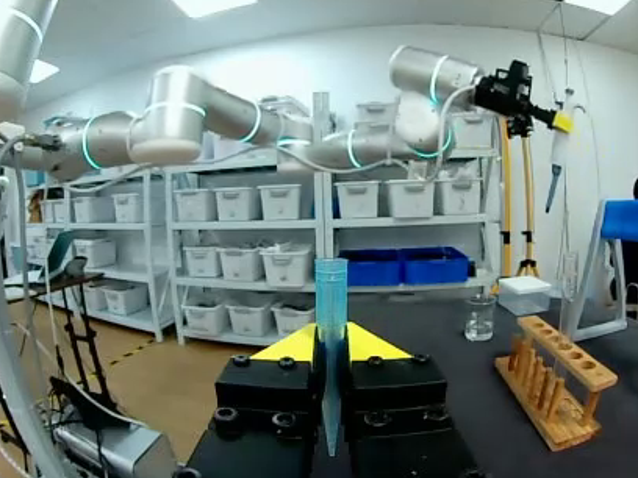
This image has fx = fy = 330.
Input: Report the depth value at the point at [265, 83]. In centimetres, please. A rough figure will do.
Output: It's 263 cm away.
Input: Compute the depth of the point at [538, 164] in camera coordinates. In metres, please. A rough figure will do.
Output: Estimated at 2.26 m.
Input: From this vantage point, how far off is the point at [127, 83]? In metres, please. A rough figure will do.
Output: The depth is 2.91 m.
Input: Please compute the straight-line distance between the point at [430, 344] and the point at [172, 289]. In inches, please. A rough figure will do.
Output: Roughly 87 in in a straight line.
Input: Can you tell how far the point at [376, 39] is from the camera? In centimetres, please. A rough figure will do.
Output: 243 cm.
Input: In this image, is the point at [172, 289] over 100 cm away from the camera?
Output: yes
